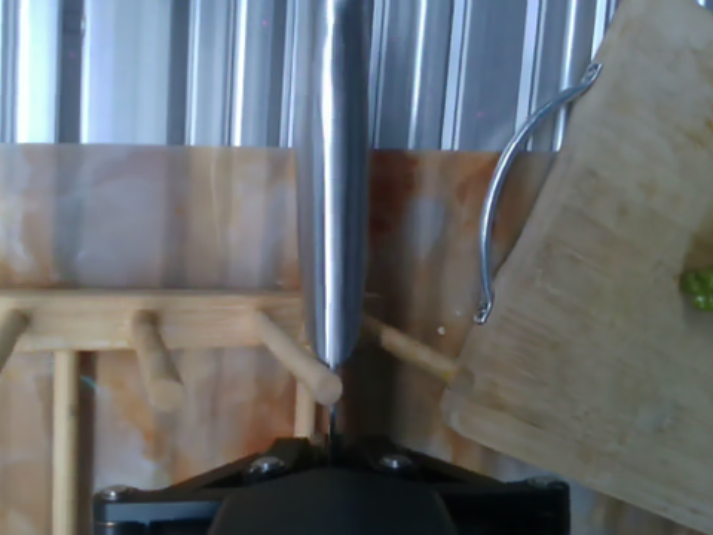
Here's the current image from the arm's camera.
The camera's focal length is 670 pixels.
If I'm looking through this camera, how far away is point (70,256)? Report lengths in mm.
256 millimetres
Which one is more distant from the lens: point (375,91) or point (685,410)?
Point (685,410)
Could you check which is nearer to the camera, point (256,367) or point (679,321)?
Point (256,367)
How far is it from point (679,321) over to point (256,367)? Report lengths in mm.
217 millimetres
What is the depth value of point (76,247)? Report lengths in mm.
256 millimetres
